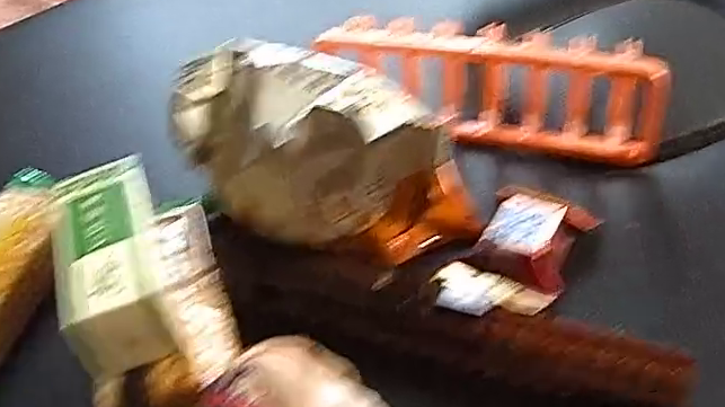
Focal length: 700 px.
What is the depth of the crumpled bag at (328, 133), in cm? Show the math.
True span ≈ 6.3 cm
Endpoints: (306, 246), (344, 60)
Apparent span = sqrt((344 - 306)^2 + (246 - 60)^2) = 190 px
Distance = focal length * true span / apparent span = 700 * 6.3 / 190 = 23.2 cm
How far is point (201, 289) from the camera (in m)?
0.230
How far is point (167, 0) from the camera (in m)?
0.444
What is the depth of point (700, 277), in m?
0.219
